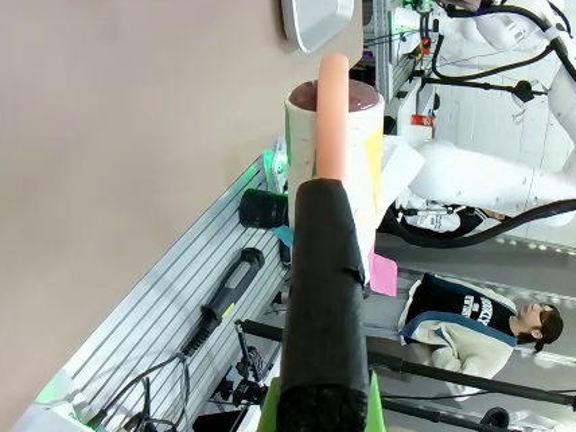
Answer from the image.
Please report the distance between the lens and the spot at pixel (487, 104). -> About 357 centimetres from the camera.
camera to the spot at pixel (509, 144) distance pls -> Close to 367 centimetres.
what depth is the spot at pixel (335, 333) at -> Somewhere near 11 centimetres.
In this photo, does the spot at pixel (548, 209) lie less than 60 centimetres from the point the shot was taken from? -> Nope.
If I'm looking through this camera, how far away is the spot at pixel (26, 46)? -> The depth is 31 centimetres.
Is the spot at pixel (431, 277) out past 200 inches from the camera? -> Nope.
